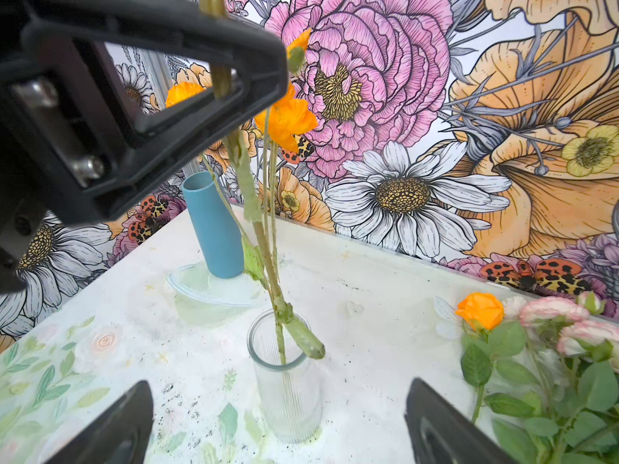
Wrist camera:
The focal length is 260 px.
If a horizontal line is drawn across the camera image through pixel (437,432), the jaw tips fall above it.
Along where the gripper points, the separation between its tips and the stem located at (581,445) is 10.8 centimetres.
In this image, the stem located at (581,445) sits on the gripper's right.
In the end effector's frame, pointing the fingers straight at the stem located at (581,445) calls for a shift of 34.4 centimetres right and 23.7 centimetres down.
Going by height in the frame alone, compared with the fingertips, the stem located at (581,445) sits lower.
